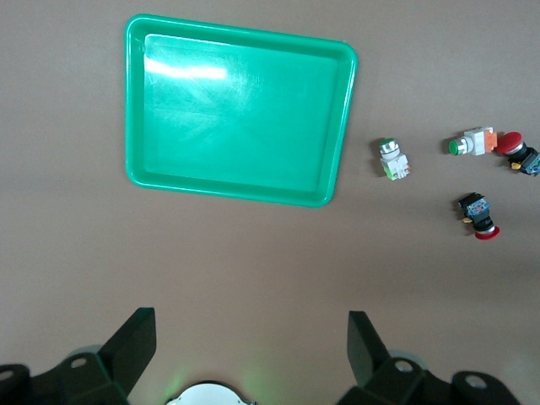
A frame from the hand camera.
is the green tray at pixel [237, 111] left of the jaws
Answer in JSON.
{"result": true}
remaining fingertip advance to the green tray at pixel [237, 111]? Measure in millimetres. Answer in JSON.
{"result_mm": 369}
